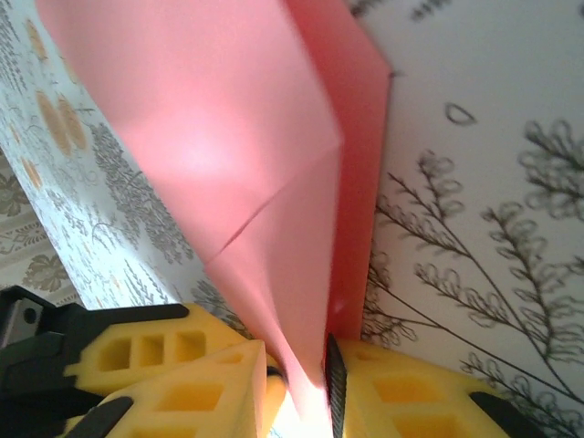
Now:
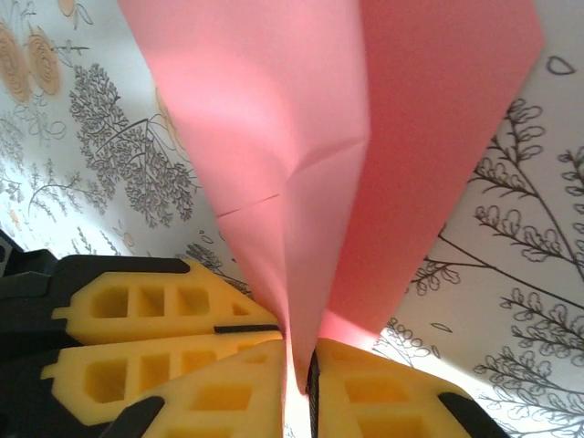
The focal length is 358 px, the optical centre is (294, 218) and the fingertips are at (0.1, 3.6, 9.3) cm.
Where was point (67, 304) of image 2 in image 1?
[78, 360]
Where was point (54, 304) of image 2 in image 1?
[66, 361]
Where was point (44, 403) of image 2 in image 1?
out of view
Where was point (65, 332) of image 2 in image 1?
[75, 388]
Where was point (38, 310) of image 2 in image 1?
[52, 369]
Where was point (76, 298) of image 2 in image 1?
[85, 354]
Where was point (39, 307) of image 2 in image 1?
[53, 366]
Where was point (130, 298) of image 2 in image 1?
[132, 349]
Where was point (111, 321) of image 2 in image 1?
[116, 373]
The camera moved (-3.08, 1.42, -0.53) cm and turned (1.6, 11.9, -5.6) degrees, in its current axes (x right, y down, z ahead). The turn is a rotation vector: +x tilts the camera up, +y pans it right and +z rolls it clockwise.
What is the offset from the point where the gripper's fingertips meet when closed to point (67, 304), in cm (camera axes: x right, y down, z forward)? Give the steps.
Same point in image 1: (78, 360)
Lens distortion: small
With the camera's turn undone = (78, 360) rotated by (-1.6, -11.9, 5.6) degrees = (-61, 368)
Disparity in x = -61 - 67 = -128 px
Pixels from centre = -61 - 294 = -355 px
Depth = (focal length * move right - pixels from centre * move ahead) / disparity = (358 * (-3.08) - (-355) * (-0.53)) / (-128) = (-1102.64 - 188.15) / (-128) = -1290.79 / (-128) = 10.1 cm
Right of the camera = (x - centre x) * depth / focal length = (67 - 294) * 10.1 / 358 = -6.4 cm
Down from the camera = (y - centre y) * depth / focal length = (304 - 218) * 10.1 / 358 = 2.4 cm
From the fingertips = (right, down, depth) - fingertips = (-6.4, 2.4, 10.1) - (0.1, 3.6, 9.3) = (-6.5, -1.2, 0.8) cm
Is that point where the fingertips would close? no
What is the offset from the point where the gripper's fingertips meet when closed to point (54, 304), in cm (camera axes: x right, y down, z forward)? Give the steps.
Same point in image 1: (66, 361)
Lens distortion: small
With the camera's turn undone = (66, 361) rotated by (-1.6, -11.9, 5.6) degrees = (-78, 369)
Disparity in x = -78 - 54 = -132 px
Pixels from centre = -78 - 294 = -372 px
Depth = (focal length * move right - pixels from centre * move ahead) / disparity = (358 * (-3.08) - (-372) * (-0.53)) / (-132) = (-1102.64 - 197.16) / (-132) = -1299.8 / (-132) = 9.8 cm
Right of the camera = (x - centre x) * depth / focal length = (54 - 294) * 9.8 / 358 = -6.6 cm
Down from the camera = (y - centre y) * depth / focal length = (304 - 218) * 9.8 / 358 = 2.4 cm
From the fingertips = (right, down, depth) - fingertips = (-6.6, 2.4, 9.8) - (0.1, 3.6, 9.3) = (-6.7, -1.2, 0.5) cm
Is that point where the fingertips would close? no
